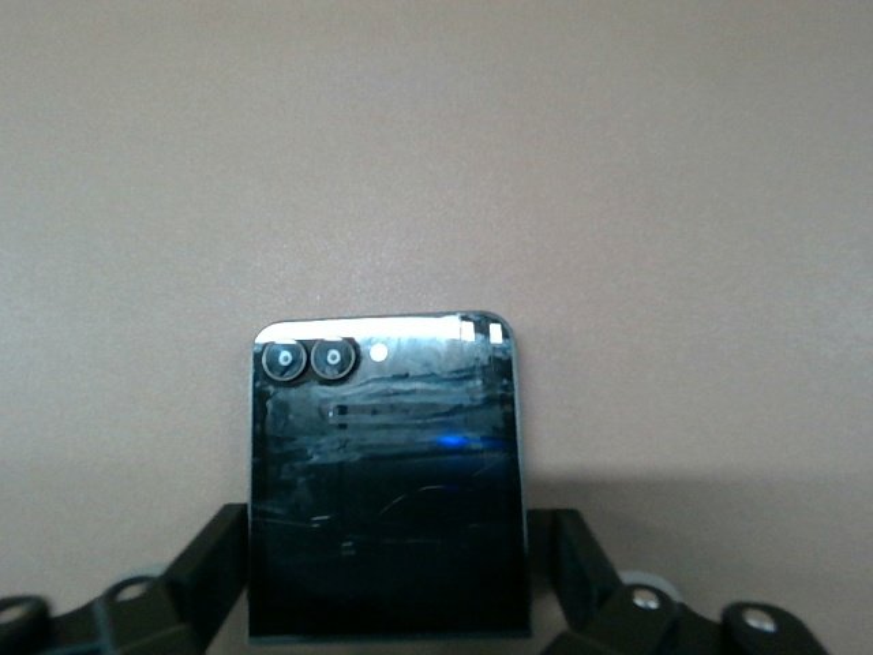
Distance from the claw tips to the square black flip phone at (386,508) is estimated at 0.031 meters.
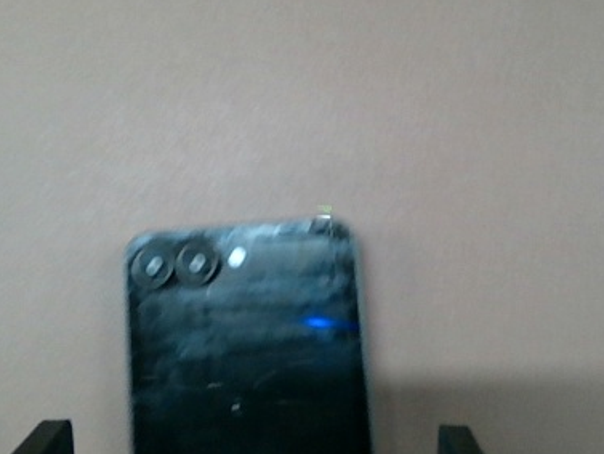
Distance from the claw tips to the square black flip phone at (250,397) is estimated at 0.025 meters.
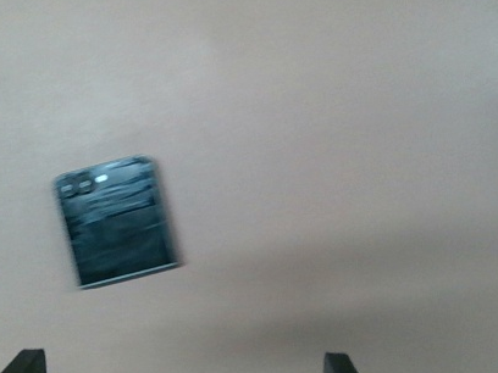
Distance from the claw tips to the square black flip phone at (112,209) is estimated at 0.202 meters.
